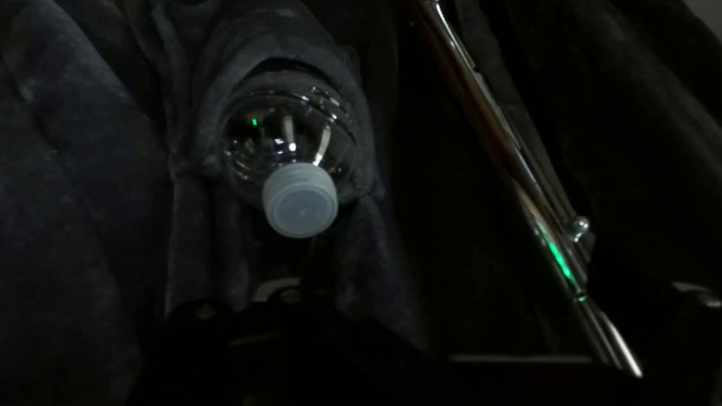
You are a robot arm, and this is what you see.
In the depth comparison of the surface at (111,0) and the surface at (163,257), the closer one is the surface at (163,257).
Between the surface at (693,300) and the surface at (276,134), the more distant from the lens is the surface at (276,134).
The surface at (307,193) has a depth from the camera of 172 millimeters.
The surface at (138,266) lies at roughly 180 millimeters from the camera.
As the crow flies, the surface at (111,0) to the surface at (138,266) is 203 millimeters.
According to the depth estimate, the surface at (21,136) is 197 millimeters from the camera.
